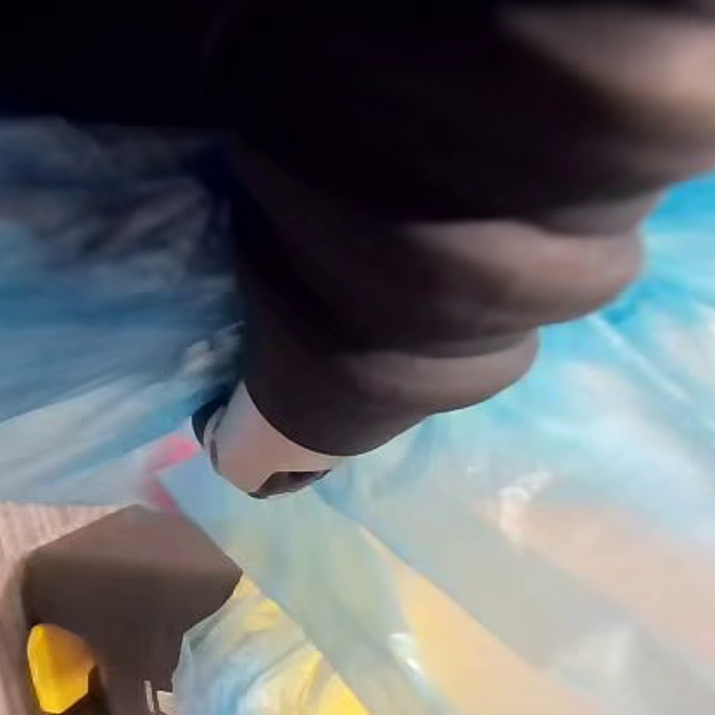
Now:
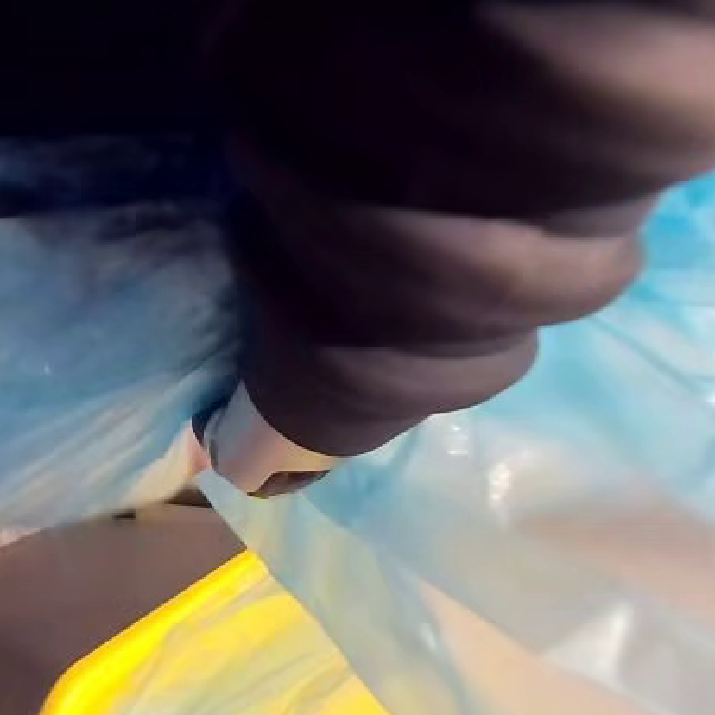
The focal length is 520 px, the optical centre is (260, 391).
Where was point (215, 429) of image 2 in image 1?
on the gripper
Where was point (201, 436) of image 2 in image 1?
on the gripper
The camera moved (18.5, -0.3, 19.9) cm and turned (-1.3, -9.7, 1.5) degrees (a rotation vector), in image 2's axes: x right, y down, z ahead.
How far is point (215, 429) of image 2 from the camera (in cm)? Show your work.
Match in image 1: it moves with the camera, so can't triangulate
Depth by eye ≈ 11.8 cm
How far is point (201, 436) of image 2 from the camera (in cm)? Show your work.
Match in image 1: it moves with the camera, so can't triangulate
Depth by eye ≈ 12.8 cm
